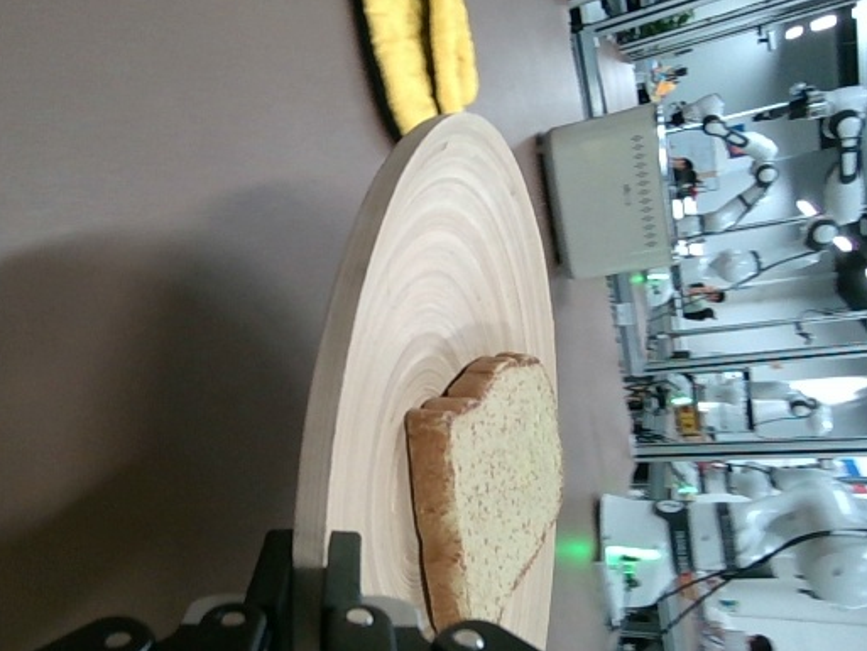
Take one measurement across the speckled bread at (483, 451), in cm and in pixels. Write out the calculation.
Real size ≈ 11.0 cm
Edges: (473, 362), (502, 609)
Size in pixels = √((502 - 473)² + (609 - 362)²) = 249 px
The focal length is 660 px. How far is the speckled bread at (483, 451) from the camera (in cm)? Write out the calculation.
Depth = focal length × real size / size in pixels = 660 × 11.0 / 249 = 29.2 cm
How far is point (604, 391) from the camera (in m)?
1.380
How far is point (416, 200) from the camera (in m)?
0.228
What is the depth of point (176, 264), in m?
0.278
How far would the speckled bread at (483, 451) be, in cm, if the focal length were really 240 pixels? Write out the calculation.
Depth = focal length × real size / size in pixels = 240 × 11.0 / 249 = 10.6 cm
